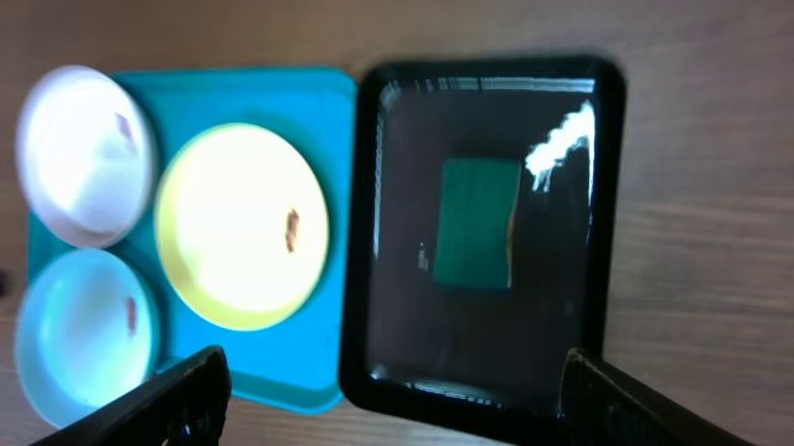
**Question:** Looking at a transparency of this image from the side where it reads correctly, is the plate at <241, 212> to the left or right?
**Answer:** Left.

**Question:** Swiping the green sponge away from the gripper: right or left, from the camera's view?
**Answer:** Right.

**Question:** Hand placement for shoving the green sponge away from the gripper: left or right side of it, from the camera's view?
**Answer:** Left.

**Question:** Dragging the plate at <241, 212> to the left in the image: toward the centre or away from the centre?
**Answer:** Away from the centre.

